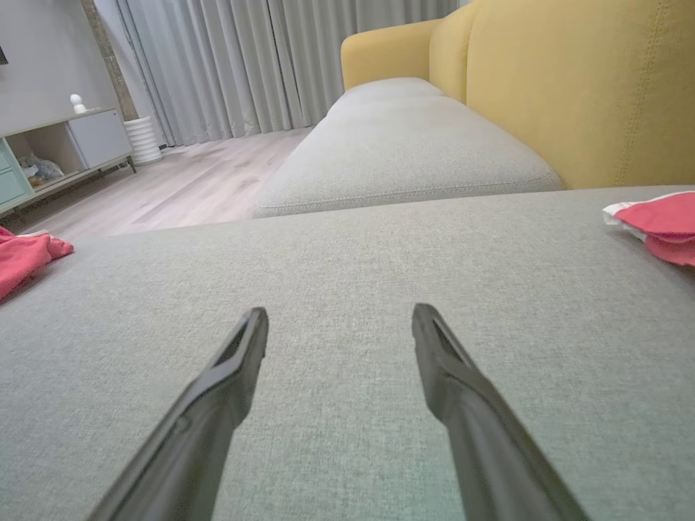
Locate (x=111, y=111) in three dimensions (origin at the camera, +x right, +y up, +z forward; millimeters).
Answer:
(-1754, 1113, 2657)

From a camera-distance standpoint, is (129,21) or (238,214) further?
(129,21)

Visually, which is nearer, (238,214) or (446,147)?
(446,147)

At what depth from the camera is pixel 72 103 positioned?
2712 mm

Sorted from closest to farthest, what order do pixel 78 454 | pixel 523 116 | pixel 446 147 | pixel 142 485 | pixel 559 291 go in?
pixel 142 485, pixel 78 454, pixel 559 291, pixel 446 147, pixel 523 116

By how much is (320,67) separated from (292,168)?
312.9 centimetres

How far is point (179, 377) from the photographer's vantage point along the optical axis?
0.721 feet

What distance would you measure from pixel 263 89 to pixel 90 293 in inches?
145.99

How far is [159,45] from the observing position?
3.451 metres

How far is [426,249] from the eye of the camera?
0.313m

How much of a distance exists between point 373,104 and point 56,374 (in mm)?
1395

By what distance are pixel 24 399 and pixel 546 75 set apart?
35.55 inches

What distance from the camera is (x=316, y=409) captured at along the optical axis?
0.615 feet

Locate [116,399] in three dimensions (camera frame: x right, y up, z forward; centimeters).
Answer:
(-14.5, -8.7, 21.1)

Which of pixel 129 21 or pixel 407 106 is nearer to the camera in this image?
pixel 407 106

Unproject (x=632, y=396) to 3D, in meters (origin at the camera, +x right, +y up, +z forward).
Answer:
(0.140, -0.067, 0.172)

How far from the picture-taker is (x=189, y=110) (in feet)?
12.183

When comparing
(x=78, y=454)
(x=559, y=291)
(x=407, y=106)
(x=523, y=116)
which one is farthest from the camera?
(x=407, y=106)

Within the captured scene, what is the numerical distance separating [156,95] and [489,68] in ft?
11.873

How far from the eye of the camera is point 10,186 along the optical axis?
1894 millimetres

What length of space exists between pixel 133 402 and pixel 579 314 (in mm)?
281

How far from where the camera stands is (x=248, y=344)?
3.68 inches

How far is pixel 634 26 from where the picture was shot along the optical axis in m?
0.478
